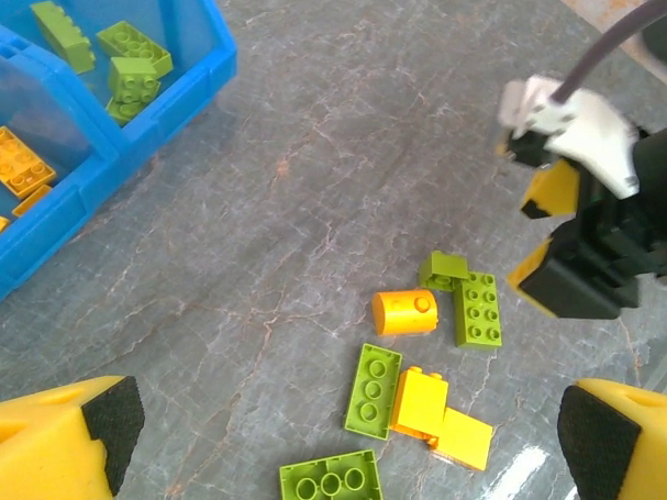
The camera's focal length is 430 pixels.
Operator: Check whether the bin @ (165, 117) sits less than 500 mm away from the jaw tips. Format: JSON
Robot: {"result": true}
